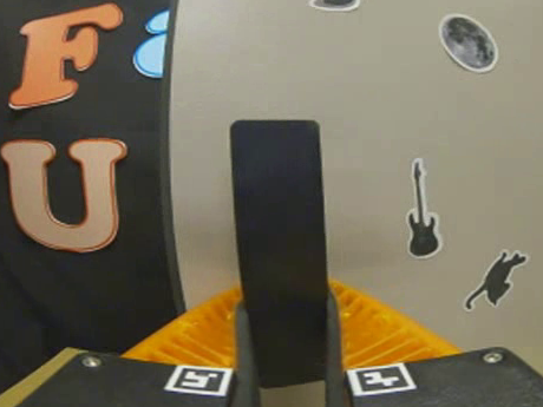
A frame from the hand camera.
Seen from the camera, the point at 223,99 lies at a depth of 15.4cm.
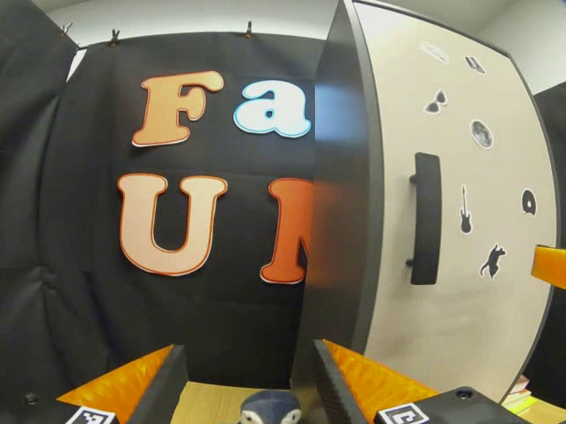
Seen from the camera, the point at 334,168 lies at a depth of 44.4cm.
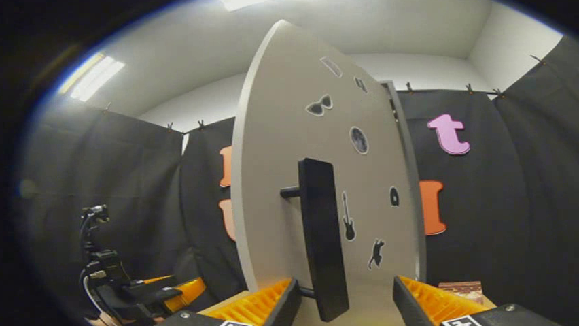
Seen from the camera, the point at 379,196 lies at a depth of 26.8cm.
